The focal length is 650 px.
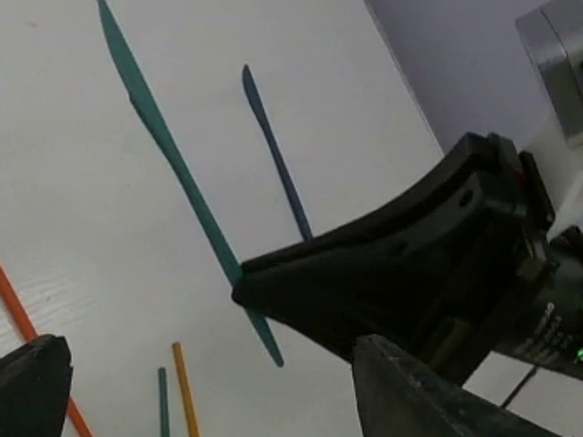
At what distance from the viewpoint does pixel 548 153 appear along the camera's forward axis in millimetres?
249

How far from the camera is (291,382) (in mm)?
481

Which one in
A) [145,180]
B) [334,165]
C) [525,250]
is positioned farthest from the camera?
[334,165]

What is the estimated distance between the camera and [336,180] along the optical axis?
61.8 cm

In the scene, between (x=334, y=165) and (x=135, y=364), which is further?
(x=334, y=165)

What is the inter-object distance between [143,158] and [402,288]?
10.29 inches

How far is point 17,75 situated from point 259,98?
22.5 cm

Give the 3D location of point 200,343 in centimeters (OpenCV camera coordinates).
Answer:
(-6.3, 8.5, 43.7)

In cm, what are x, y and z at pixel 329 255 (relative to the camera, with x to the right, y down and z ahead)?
(1.6, 1.6, 27.4)

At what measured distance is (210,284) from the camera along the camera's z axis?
1.519 ft

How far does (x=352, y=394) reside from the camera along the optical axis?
0.52 m

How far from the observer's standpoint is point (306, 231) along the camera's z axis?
0.56 meters

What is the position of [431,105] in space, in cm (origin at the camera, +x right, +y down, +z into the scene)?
(17.2, -13.9, 84.3)

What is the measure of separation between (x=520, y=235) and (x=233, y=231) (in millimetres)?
292

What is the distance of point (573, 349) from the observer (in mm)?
259

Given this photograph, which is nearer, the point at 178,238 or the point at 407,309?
the point at 407,309

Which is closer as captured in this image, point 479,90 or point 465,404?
point 465,404

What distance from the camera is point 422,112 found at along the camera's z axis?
2.585 feet

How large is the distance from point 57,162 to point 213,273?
13.4cm

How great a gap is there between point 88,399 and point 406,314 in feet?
0.66

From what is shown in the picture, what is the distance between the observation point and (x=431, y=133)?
78.5cm

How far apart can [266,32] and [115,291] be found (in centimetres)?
32.9

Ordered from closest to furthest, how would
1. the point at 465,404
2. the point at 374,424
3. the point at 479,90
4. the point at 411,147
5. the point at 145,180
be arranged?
the point at 465,404, the point at 374,424, the point at 145,180, the point at 411,147, the point at 479,90
